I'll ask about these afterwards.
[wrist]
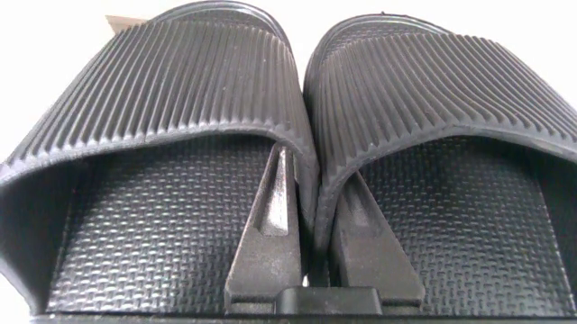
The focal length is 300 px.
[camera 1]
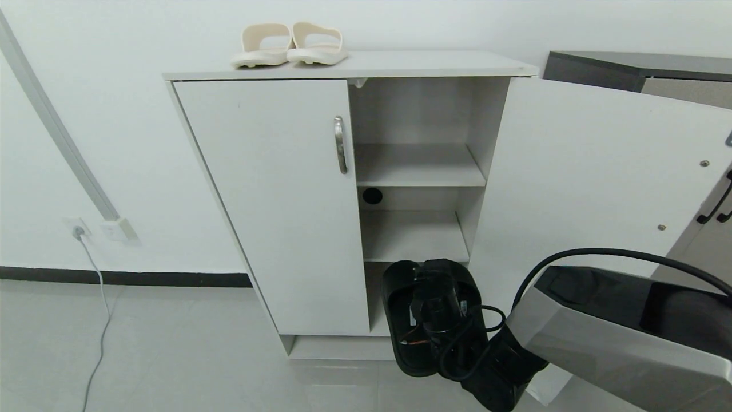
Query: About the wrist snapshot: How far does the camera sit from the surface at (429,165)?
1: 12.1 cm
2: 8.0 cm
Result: 1
